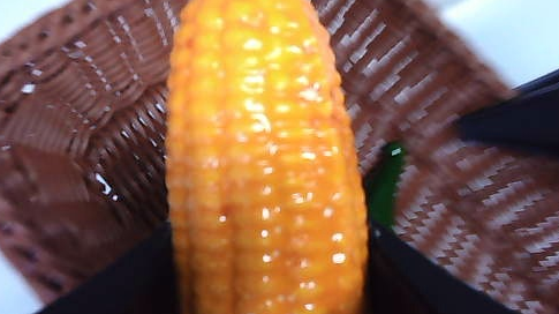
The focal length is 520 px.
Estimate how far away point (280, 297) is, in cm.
10.7
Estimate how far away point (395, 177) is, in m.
0.309
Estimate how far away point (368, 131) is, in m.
0.315
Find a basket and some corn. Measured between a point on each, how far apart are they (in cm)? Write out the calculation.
Basket: pixel (553, 260), depth ≈ 27.7 cm
Corn: pixel (266, 200), depth ≈ 10.8 cm
Gap in the image plane ≈ 15.9 cm
Depth gap = 27.7 − 10.8 = 16.9 cm
Distance = √(gap in the image plane² + depth gap²) = √(15.9² + 16.9²) = 23.2 cm
